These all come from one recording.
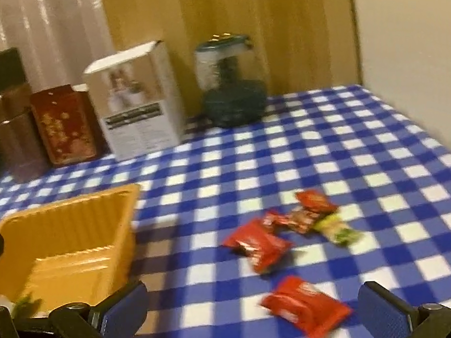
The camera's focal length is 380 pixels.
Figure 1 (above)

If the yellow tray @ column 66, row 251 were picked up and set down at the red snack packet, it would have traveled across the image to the right.
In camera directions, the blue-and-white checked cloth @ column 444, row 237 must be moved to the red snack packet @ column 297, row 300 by 15.6cm left, 4.1cm down and 5.1cm back.
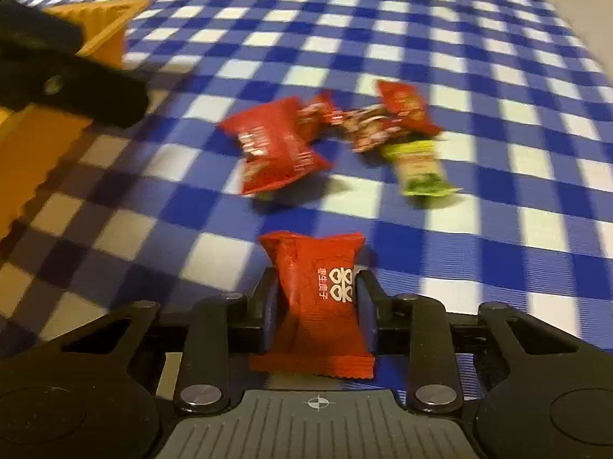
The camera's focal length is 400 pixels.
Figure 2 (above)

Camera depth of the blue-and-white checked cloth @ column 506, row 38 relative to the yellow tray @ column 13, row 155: farther.
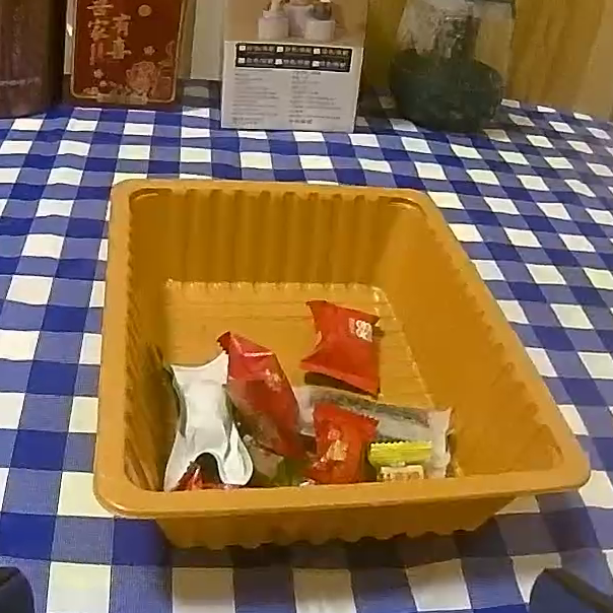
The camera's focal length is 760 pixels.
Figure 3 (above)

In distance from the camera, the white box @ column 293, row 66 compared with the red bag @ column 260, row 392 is farther.
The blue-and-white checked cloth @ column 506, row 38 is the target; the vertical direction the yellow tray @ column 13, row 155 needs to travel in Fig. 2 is up.
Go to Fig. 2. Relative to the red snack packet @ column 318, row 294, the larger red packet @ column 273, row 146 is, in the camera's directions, 2.3cm left, 5.6cm up and 7.7cm forward.
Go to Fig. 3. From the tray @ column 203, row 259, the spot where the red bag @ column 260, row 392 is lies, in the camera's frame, 4.2cm right, 8.7cm down and 13.4cm back.
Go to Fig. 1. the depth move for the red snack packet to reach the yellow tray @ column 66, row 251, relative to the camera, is farther
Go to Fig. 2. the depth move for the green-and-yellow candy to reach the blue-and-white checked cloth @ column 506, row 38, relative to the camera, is farther
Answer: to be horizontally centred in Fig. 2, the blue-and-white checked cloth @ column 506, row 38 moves left.
